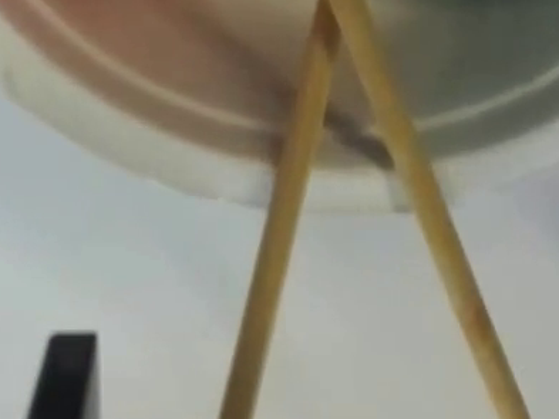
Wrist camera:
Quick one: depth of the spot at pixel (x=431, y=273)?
24.0 cm
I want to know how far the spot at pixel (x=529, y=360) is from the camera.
24.9 cm
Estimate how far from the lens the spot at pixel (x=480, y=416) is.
25.1 cm
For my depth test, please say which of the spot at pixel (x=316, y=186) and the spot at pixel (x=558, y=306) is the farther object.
the spot at pixel (x=558, y=306)
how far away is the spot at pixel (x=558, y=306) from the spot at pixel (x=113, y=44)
12.7 cm
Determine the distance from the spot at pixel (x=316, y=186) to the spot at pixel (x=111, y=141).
3.4 cm
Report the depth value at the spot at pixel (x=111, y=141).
16.3 cm
